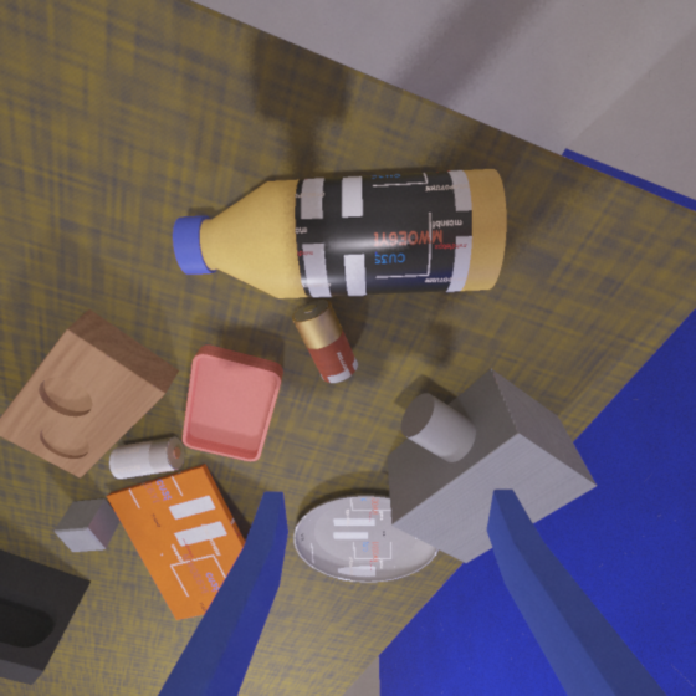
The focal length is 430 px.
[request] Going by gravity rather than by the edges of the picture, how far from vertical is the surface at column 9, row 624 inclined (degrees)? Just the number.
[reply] 0
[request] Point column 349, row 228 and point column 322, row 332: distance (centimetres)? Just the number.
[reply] 8.3
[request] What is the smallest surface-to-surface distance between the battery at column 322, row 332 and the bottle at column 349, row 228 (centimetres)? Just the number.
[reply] 1.8
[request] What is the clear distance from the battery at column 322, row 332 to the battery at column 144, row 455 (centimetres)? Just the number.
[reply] 14.1
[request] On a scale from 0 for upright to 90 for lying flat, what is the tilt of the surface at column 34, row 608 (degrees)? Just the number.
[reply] 88
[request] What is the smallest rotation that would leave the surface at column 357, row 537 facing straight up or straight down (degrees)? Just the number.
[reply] 0
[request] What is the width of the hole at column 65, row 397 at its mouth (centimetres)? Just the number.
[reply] 3.5
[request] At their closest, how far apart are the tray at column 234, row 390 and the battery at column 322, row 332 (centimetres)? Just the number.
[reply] 3.0
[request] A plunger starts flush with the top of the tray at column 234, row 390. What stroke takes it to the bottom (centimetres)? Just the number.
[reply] 1.0
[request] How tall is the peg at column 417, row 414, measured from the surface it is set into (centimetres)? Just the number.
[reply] 3.7
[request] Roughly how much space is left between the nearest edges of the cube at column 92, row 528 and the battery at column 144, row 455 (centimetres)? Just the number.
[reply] 6.6
